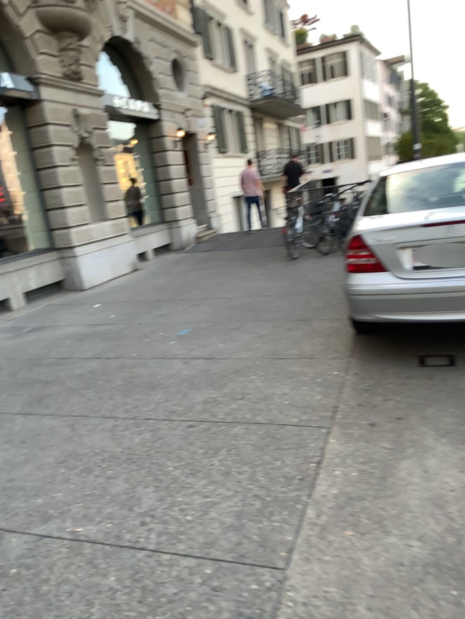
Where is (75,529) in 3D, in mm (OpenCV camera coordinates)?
(-713, 1001, 2320)

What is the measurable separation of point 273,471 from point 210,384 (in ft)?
4.38

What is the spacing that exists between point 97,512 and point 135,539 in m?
0.31

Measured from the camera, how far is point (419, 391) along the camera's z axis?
3311 millimetres

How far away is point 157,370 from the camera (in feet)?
14.0

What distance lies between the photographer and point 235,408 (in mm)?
3355

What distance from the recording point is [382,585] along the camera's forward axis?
5.94 feet

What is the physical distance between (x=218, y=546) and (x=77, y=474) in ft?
3.41

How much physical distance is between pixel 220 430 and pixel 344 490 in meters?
0.94

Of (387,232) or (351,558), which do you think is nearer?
(351,558)

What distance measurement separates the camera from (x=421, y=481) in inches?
93.3

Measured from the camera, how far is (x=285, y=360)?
4.15m

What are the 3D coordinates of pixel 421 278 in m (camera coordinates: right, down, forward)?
(1.26, -0.20, 3.45)

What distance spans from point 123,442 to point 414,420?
1.70 m

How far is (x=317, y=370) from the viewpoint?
3.86 metres

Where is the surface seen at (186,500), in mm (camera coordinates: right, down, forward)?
(-221, 908, 2422)

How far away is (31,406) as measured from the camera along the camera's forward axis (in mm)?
3816

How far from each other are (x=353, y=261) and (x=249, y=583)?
7.95 ft

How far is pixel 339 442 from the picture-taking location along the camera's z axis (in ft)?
9.09
